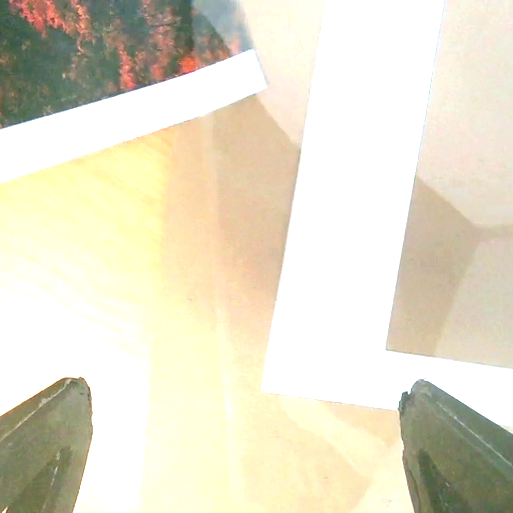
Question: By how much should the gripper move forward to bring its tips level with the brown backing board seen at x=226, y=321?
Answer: 7.9 cm

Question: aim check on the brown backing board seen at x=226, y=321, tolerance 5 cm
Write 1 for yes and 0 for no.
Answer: 1

